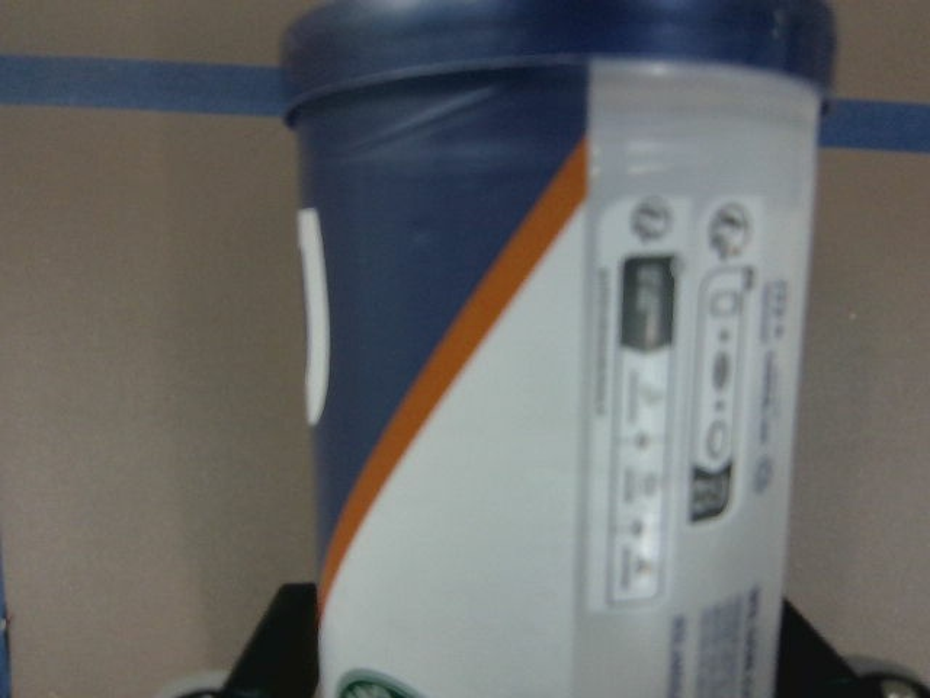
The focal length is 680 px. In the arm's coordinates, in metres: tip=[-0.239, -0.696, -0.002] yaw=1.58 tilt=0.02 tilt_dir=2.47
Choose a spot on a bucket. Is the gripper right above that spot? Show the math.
Bucket: at (552, 365)
Going straight down, the gripper lands at: (518, 594)
Offset right in the picture ≈ -0.001 m
Offset up in the picture ≈ 0.064 m
Picture right, in the arm's axes = (cos(yaw), sin(yaw)) = (cos(1.58), sin(1.58)) = (-0.009, 1.000)
Picture up, in the arm's axes = (-sin(yaw), cos(yaw)) = (-1.000, -0.009)
Move = offset right × picture right + offset up × picture up = -0.001 × (-0.009, 1.000) + 0.064 × (-1.000, -0.009) = (-0.064, -0.002) m
Target = tip + move = (-0.239, -0.696) + (-0.064, -0.002) = (-0.303, -0.698) m
Length of the move = √((-0.064)² + (-0.002)²) = 0.064 m
Lined up (within 0.02 m)? 0.064 ≥ 0.02, so no
